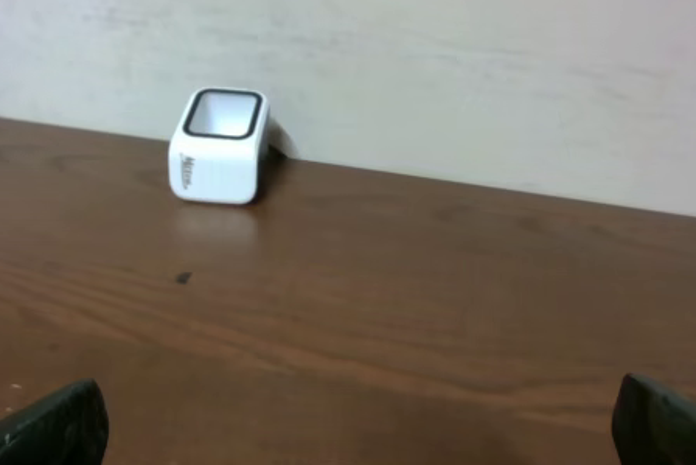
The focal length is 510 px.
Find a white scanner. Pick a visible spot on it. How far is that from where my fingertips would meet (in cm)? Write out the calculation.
Where the fingertips would meet: at (351, 424), depth ≈ 9.5 cm
White scanner: at (218, 150), depth ≈ 48.3 cm
Forward = object depth - fingertip depth = 48.3 - 9.5 = 38.8 cm
Right of the fingertips ≈ -12.9 cm
Down from the fingertips ≈ -12.0 cm
Straight-line distance = √(forward² + right² + down²) = √(38.8² + (-12.9)² + (-12.0)²) = 42.6 cm
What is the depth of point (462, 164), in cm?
59.0
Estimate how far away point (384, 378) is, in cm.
32.4
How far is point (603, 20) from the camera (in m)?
0.493
